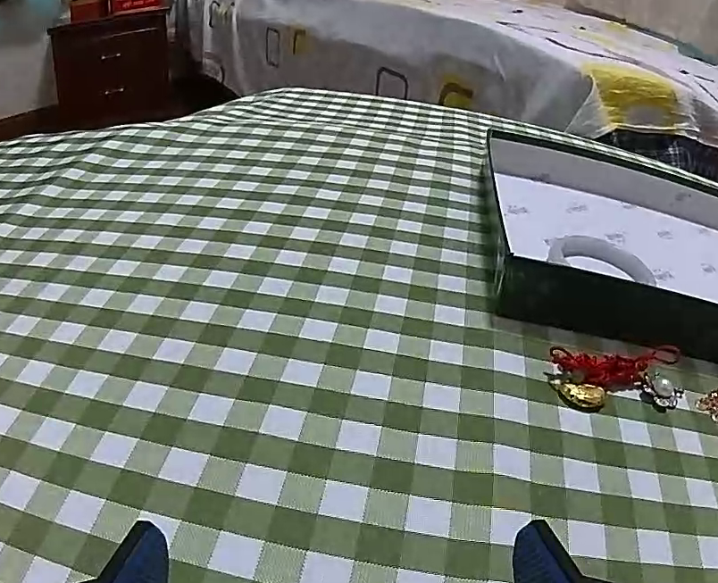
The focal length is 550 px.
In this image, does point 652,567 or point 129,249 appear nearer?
point 652,567

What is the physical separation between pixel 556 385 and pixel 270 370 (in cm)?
12.3

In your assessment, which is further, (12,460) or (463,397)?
(463,397)

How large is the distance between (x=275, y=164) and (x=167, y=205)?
0.096 m

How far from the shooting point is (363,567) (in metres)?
0.153

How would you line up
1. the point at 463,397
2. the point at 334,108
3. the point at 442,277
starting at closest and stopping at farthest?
the point at 463,397 → the point at 442,277 → the point at 334,108

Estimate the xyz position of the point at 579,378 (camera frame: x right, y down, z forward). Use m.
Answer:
(0.096, 0.035, 0.224)

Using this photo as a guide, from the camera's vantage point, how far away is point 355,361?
0.758ft

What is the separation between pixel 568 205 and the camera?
392mm

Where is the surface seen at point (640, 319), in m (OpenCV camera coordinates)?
(0.141, 0.009, 0.250)

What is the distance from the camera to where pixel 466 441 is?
19.9 cm

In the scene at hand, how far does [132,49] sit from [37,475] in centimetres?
211.3

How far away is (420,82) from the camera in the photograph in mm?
898

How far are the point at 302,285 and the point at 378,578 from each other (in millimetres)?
158

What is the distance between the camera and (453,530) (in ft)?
0.544

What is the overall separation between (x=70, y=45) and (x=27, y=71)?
42.4 cm

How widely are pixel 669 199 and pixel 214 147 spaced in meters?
0.379

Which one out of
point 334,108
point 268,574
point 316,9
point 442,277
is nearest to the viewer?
point 268,574

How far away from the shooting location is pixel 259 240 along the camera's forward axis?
31.1 centimetres

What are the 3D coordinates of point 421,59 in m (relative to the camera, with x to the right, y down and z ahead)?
(0.106, -0.402, 0.884)

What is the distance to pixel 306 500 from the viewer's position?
17.2cm

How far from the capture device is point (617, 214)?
39.3cm
